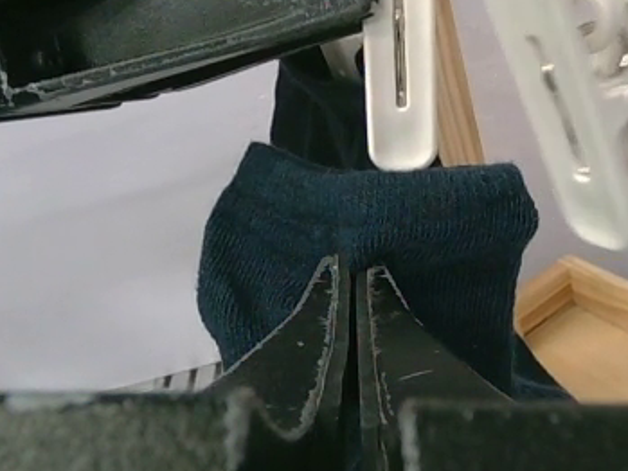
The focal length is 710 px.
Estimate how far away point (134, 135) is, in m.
0.640
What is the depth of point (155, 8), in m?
0.157
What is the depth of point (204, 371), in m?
0.750
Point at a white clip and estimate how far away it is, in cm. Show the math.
Pixel: (398, 31)
Edge pixels: (364, 39), (434, 36)
Size in the image = √((434 - 364)² + (39 - 36)²) = 70 px
Actual size ≈ 1.4 cm
Distance = focal length × actual size / size in the image = 710 × 1.4 / 70 = 14.2 cm
